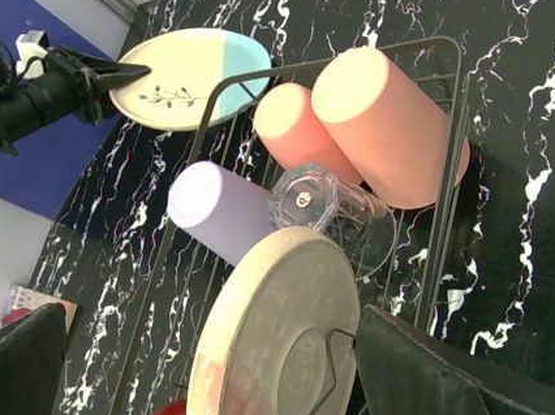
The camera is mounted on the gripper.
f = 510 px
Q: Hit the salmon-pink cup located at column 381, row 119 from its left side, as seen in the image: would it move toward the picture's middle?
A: No
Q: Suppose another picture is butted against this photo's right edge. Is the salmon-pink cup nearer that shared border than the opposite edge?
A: Yes
